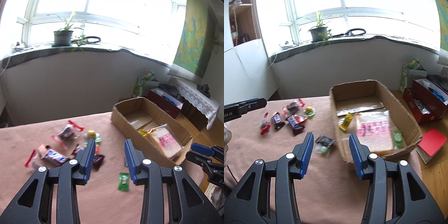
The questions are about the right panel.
From the lens, pixel (339, 139) is about 8.2 inches away.
Judging by eye, the black-wrapped candy at (325, 140) is 10.1 inches from the camera.
The distance from the cardboard box at (407, 119) to the black-wrapped candy at (325, 140) is 8.2 inches.
Pixel (321, 61) is more remote from the camera than pixel (413, 125) by 21.0 inches.
The actual distance between pixel (413, 125) and the table at (312, 197) is close to 10.3 inches.
The camera depth at the table at (312, 197) is 6.2 inches.
The estimated depth of pixel (370, 109) from the camera is 12.9 inches.
The cardboard box at (407, 119) lies at roughly 8.3 inches from the camera.
